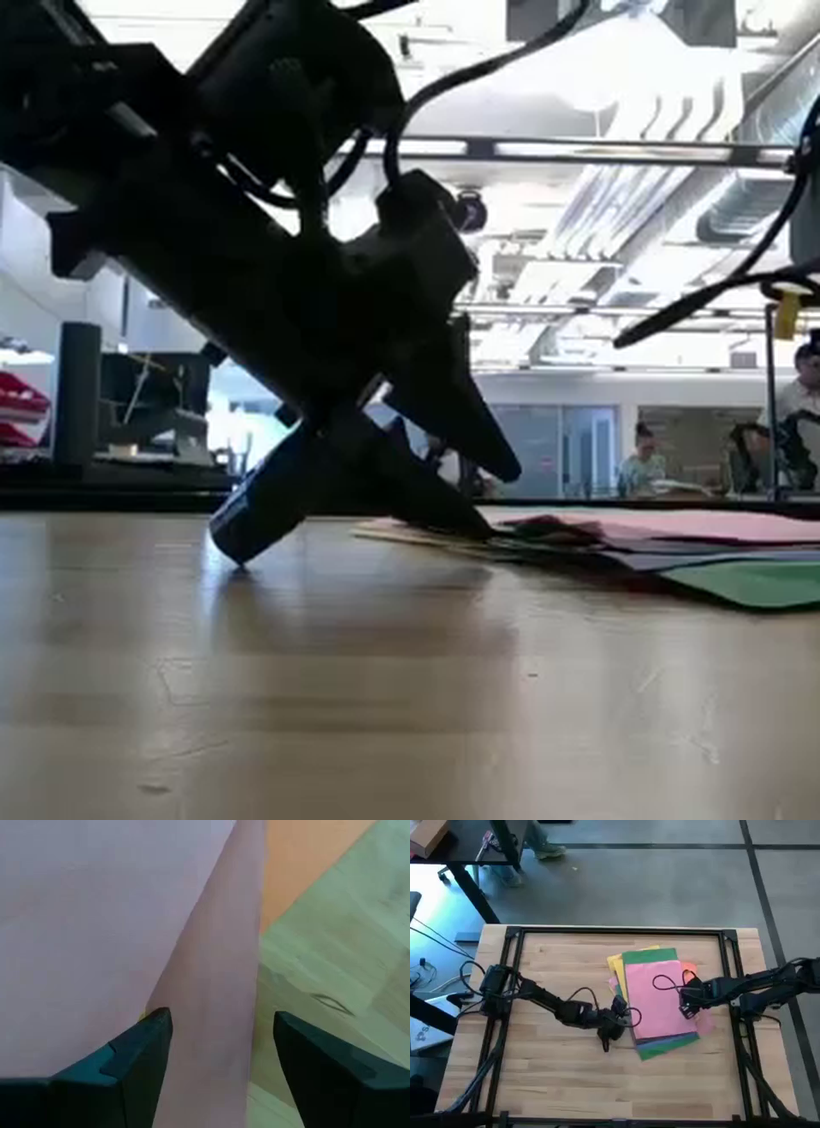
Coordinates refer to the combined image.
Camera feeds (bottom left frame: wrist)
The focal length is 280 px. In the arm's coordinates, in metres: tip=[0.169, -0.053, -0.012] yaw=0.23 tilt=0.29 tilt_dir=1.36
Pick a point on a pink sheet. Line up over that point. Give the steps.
Pink sheet: at (52, 922)
Going straight down, the gripper lands at: (222, 1020)
Offset right in the picture ≈ -0.064 m
Offset up in the picture ≈ 0.038 m
Picture right, in the arm's axes = (cos(yaw), sin(yaw)) = (cos(0.23), sin(0.23)) = (0.974, 0.228)
Picture up, in the arm's axes = (-sin(yaw), cos(yaw)) = (-0.228, 0.974)
Move = offset right * picture right + offset up * picture up = -0.064 * (0.974, 0.228) + 0.038 * (-0.228, 0.974) = (-0.071, 0.022) m
Goal = tip + move = (0.169, -0.053) + (-0.071, 0.022) = (0.098, -0.031) m
Length of the move = sqrt((-0.071)^2 + 0.022^2) = 0.074 m
Lined up before moving (within 0.02 m)? 0.074 >= 0.02, so no
